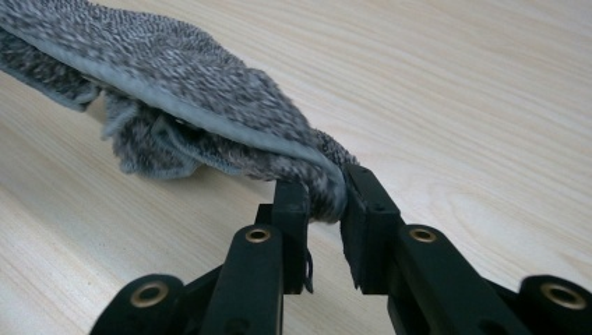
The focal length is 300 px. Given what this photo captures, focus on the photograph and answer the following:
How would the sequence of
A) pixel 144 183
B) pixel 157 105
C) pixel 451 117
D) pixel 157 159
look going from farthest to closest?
pixel 451 117 > pixel 144 183 > pixel 157 159 > pixel 157 105

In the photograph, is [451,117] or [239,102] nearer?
[239,102]

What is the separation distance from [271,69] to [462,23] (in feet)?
0.608

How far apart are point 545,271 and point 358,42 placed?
0.211m

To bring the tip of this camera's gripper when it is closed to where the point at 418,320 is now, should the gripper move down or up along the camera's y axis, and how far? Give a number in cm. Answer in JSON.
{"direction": "down", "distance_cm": 2.6}

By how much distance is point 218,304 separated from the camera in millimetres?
52

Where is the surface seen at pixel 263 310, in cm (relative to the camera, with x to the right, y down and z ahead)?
(-0.5, 2.4, 5.1)

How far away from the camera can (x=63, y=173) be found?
0.655 ft

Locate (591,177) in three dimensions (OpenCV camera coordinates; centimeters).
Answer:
(19.9, 0.7, 20.3)

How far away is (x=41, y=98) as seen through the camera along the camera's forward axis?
0.755 feet

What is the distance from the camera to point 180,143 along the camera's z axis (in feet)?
0.405

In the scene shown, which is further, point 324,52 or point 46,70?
point 324,52

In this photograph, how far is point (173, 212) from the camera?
0.615 ft

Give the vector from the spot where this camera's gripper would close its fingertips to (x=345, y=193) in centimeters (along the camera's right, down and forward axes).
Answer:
(0.7, 0.2, -1.7)

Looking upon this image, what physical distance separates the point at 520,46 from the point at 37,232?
1.283 feet

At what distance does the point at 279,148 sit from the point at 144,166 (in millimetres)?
115

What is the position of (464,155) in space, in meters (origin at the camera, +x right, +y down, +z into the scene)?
(0.118, -0.008, 0.210)

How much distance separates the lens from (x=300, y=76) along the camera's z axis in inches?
9.60

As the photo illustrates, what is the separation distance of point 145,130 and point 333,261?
0.121 meters

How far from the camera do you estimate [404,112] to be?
0.228 meters

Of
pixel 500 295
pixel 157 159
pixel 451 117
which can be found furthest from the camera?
pixel 451 117

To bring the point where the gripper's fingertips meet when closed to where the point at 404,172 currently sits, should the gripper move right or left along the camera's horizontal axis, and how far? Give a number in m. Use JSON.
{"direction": "right", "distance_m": 0.064}

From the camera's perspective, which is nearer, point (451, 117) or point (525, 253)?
point (525, 253)

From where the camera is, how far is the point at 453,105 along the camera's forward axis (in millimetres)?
232

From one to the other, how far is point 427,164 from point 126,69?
0.186m

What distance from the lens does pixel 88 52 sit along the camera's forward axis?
0.087m

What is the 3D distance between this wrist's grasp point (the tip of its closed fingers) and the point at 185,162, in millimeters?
86
